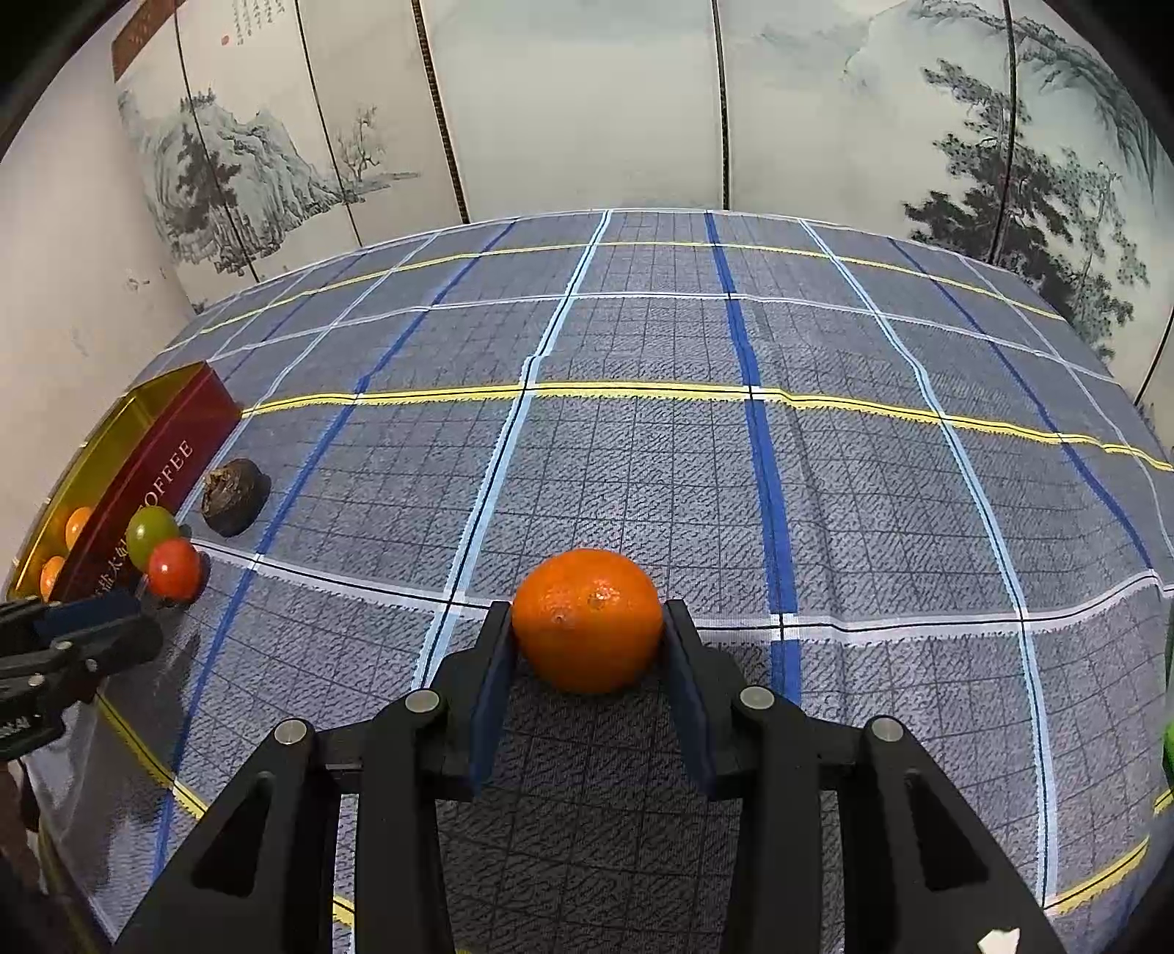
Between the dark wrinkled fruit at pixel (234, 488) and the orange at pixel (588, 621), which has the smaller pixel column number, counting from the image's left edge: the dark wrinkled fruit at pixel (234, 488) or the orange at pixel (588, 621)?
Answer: the dark wrinkled fruit
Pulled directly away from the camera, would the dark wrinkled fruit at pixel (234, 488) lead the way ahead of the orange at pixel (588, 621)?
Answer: yes
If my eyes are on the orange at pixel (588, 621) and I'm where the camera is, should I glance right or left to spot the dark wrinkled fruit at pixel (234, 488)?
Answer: left
